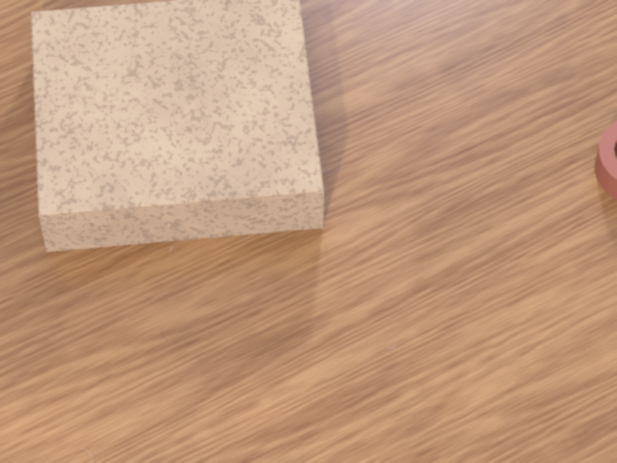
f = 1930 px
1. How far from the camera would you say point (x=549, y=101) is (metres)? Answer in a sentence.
It's about 1.131 meters away.
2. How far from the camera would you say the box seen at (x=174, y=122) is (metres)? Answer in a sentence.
It's about 1.072 meters away.
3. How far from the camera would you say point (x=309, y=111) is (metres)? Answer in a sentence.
It's about 1.076 meters away.
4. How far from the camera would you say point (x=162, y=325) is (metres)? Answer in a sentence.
It's about 1.054 meters away.
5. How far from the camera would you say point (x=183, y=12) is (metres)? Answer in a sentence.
It's about 1.111 meters away.
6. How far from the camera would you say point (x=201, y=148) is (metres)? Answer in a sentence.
It's about 1.064 meters away.
